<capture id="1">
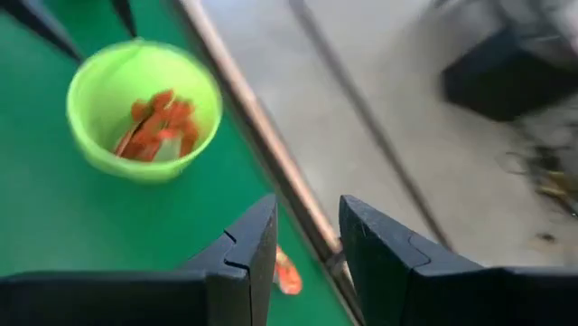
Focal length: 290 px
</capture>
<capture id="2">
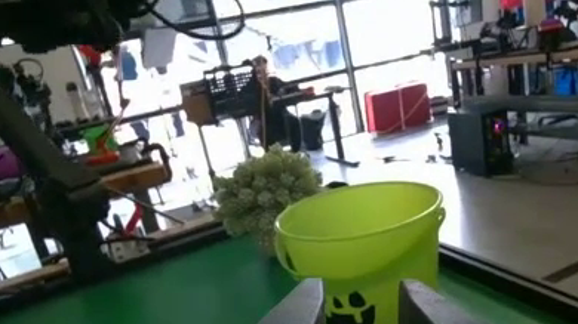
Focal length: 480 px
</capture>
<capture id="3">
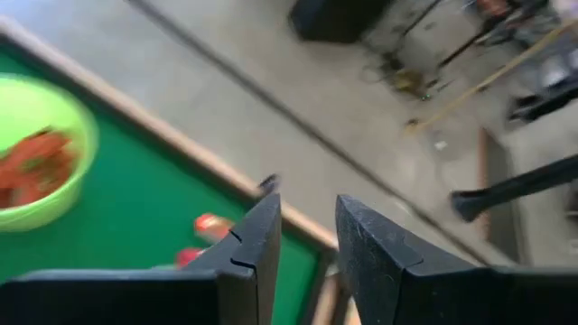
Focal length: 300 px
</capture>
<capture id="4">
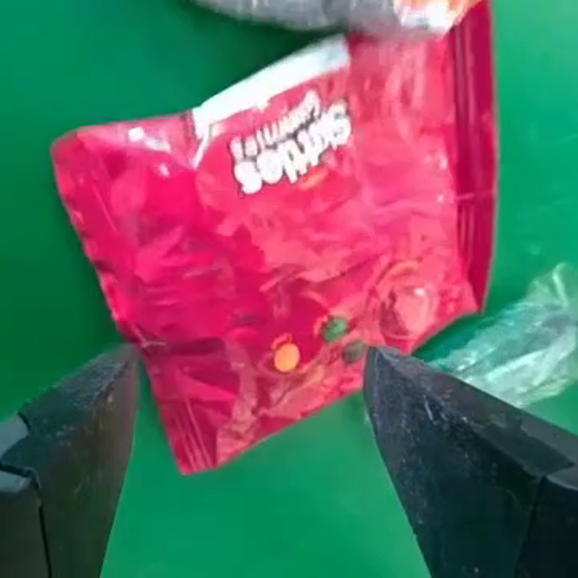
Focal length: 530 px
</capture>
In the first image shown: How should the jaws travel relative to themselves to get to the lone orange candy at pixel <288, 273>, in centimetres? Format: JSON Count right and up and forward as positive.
{"right_cm": -0.9, "up_cm": -22.0, "forward_cm": 21.8}

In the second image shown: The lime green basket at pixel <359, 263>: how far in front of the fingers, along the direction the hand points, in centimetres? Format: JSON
{"answer_cm": 20.3}

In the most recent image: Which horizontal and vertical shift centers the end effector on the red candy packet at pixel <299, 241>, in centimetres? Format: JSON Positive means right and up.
{"right_cm": 0.7, "up_cm": 2.6}

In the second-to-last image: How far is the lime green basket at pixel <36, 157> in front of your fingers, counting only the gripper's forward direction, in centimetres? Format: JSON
{"answer_cm": 21.7}

